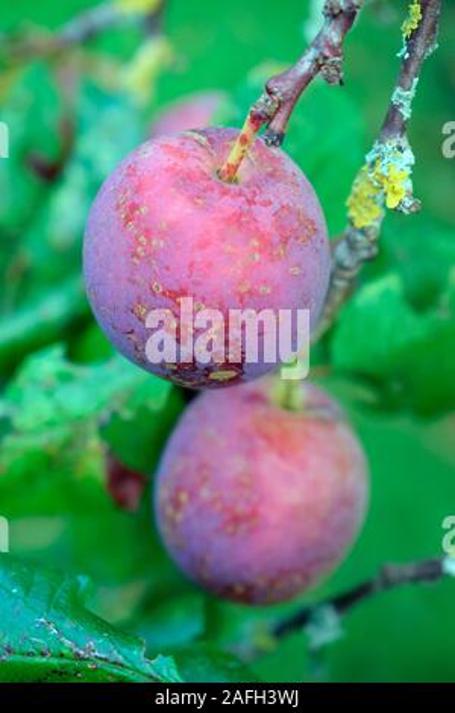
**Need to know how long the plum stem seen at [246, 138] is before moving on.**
0.015 metres, roughly.

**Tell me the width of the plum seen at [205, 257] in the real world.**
0.042 metres wide.

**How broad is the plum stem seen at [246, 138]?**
I'd say 0.003 metres.

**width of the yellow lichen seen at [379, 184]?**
Just about 0.009 metres.

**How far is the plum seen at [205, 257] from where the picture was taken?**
0.264 metres, roughly.

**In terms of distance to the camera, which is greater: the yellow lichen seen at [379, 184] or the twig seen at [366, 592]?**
My answer is the twig.

